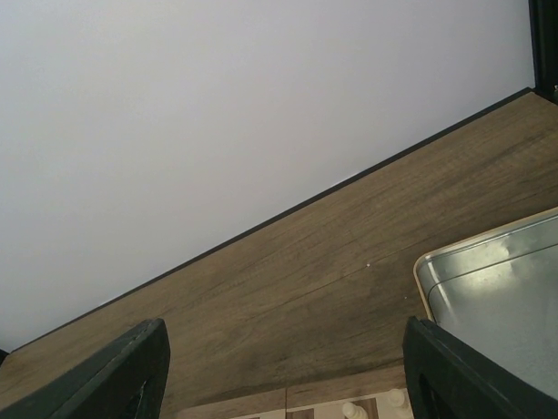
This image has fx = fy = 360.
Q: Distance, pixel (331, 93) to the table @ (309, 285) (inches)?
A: About 10.9 inches.
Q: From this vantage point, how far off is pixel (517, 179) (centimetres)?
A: About 41.1 centimetres.
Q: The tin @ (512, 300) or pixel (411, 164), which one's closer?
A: The tin @ (512, 300).
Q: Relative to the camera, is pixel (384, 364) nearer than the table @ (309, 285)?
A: Yes.
